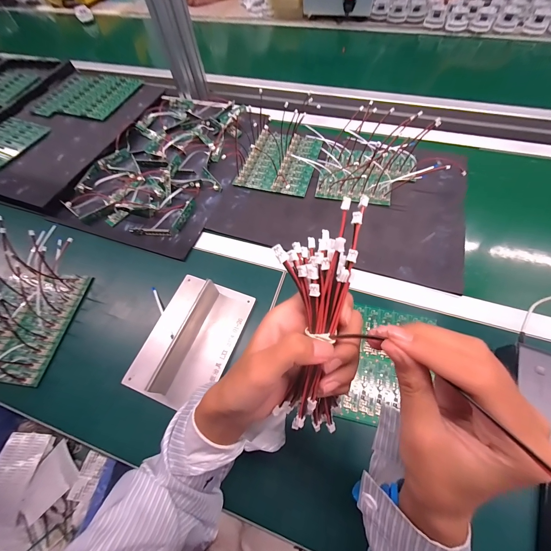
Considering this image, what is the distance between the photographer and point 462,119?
0.616 meters

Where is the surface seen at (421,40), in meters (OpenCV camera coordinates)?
(0.490, -0.786, 0.867)

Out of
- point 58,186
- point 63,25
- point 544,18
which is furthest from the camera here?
point 63,25

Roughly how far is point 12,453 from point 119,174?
69.7 cm

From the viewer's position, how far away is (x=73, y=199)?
56.6cm

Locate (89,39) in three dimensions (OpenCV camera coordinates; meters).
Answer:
(-0.815, -1.034, 1.138)

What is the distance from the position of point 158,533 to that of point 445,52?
53.63 inches

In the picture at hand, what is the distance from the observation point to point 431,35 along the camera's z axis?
0.847 meters

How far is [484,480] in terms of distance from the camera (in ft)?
0.407

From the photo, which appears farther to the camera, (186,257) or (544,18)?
(544,18)

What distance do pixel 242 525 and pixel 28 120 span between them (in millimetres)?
1006

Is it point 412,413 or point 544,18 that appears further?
point 544,18

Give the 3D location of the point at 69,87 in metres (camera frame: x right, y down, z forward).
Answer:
(-0.559, -0.509, 0.703)

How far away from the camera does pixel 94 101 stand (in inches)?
26.01

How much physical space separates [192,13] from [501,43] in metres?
1.021

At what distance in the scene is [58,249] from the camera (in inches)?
17.38

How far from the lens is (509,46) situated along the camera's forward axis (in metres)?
0.809

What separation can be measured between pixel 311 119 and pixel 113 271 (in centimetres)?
96.5

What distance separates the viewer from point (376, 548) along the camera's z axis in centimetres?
22.1

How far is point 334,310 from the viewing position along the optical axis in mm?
163

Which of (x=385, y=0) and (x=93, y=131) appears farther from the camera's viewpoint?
(x=385, y=0)

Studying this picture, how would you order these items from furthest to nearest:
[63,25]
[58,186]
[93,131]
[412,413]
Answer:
1. [63,25]
2. [93,131]
3. [58,186]
4. [412,413]

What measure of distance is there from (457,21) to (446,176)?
65.4cm
